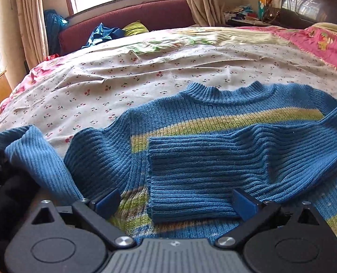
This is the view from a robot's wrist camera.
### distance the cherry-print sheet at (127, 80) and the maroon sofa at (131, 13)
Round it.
1.84 m

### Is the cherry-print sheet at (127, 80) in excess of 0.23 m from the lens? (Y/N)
Y

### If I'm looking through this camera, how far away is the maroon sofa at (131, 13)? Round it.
1.60 m

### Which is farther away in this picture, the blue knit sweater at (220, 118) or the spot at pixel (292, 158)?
the blue knit sweater at (220, 118)

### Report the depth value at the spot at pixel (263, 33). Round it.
0.67 m

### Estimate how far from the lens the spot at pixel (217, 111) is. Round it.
0.22 m

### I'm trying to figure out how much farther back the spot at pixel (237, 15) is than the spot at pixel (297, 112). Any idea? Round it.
1.24 m

